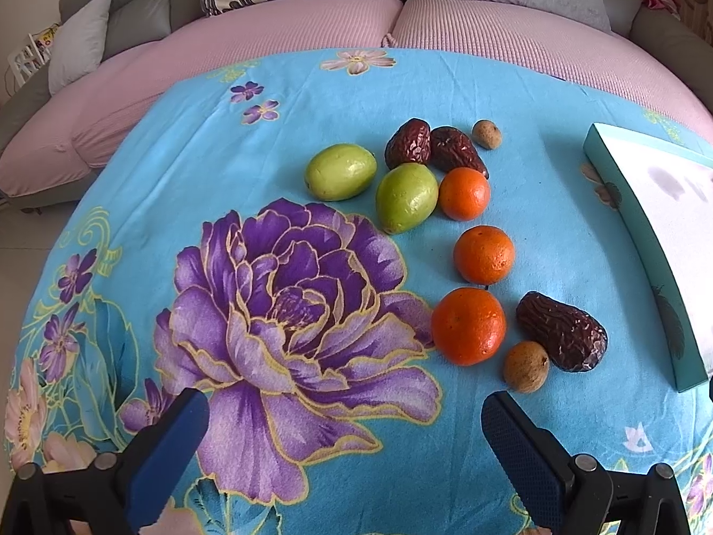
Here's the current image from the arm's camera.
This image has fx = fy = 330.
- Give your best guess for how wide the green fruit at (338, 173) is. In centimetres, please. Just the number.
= 4.8
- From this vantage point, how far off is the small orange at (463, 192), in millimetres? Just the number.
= 185
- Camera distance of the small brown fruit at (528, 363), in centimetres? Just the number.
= 14.1
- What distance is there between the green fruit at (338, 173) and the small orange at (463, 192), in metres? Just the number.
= 0.080
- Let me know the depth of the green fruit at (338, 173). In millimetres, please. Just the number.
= 203
